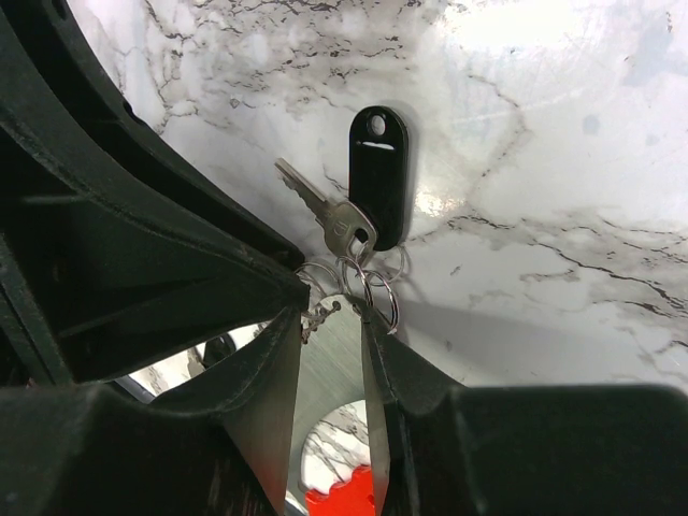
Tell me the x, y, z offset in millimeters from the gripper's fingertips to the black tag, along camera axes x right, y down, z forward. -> 16, -59, -16
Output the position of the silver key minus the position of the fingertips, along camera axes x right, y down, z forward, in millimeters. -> 4, -34, 6
